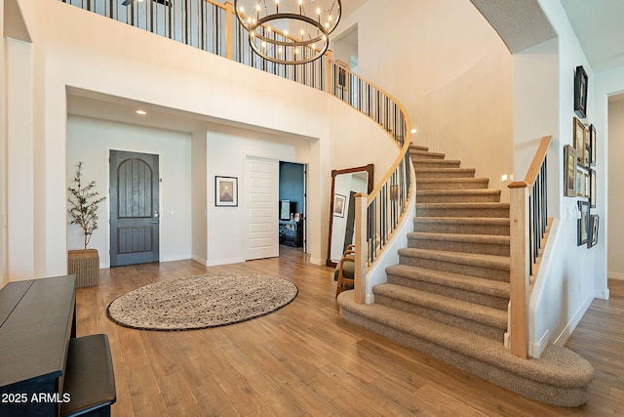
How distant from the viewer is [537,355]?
1.97 m

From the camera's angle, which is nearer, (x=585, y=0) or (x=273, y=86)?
(x=585, y=0)

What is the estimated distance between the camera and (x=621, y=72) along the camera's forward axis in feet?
12.0

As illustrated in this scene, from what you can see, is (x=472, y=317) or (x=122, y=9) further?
(x=122, y=9)

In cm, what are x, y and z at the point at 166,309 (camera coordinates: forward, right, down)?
(336, -170, 117)

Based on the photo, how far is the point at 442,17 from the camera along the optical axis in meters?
5.64

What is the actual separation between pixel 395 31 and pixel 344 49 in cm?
231

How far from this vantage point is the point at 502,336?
7.26 ft

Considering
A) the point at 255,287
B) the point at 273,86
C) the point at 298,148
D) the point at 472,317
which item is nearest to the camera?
the point at 472,317

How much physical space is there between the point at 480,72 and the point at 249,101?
12.8 feet

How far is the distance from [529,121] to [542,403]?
2.28 meters

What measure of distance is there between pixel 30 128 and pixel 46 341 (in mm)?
2814

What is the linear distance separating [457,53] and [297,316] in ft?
17.9

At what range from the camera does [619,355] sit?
2.42 metres

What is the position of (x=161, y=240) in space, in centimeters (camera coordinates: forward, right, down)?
(625, -328, 70)

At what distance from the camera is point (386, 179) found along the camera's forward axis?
336 centimetres

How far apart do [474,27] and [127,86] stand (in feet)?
18.8

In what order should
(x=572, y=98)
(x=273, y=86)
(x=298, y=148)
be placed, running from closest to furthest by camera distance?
(x=572, y=98), (x=273, y=86), (x=298, y=148)

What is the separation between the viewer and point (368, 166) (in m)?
5.24

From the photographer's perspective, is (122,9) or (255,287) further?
(122,9)

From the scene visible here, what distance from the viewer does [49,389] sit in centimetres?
85

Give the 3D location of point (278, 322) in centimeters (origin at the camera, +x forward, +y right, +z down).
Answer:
(304, -36, 121)

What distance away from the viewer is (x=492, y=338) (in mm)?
2248
